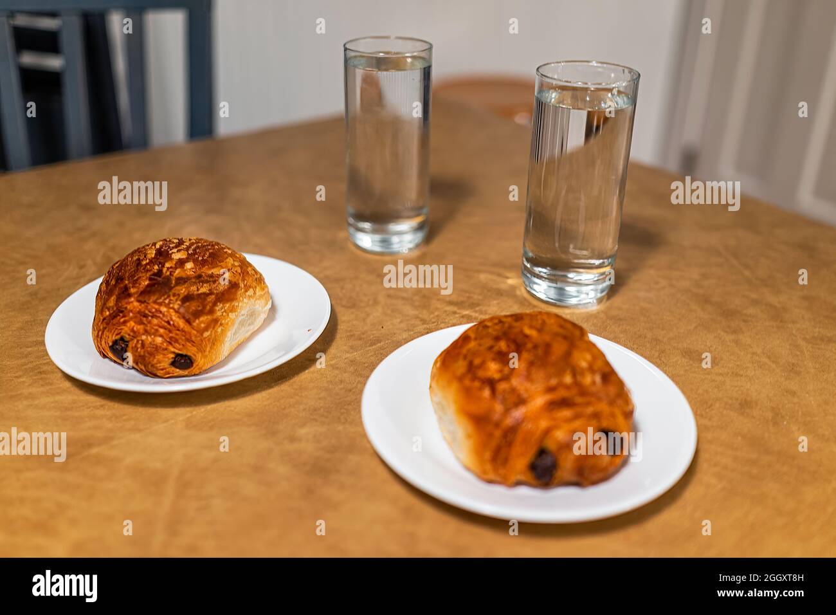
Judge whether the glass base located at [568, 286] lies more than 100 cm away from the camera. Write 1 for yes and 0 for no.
0
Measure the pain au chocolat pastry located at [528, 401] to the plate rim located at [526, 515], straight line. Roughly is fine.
6 cm.
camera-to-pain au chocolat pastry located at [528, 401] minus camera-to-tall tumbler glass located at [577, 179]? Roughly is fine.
-16 cm.
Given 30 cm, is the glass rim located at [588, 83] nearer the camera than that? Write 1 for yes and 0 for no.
0
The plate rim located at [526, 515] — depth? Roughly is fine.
58 cm.
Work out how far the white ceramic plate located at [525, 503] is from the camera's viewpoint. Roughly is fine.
60 cm.
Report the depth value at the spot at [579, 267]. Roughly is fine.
79 cm.
